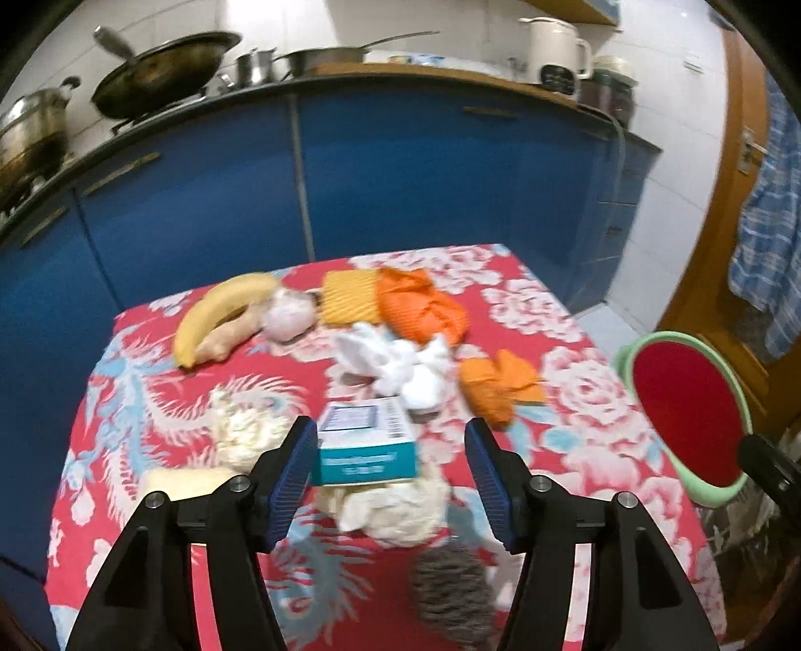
### need width of the garlic bulb
roughly 4.8 centimeters

### Find the depth of the banana.
roughly 28.1 centimeters

### Estimate the camera's range to the garlic bulb.
roughly 25.9 centimeters

### Find which of the teal-and-white box and the red floral table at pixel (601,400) lies farther from the camera.
the red floral table

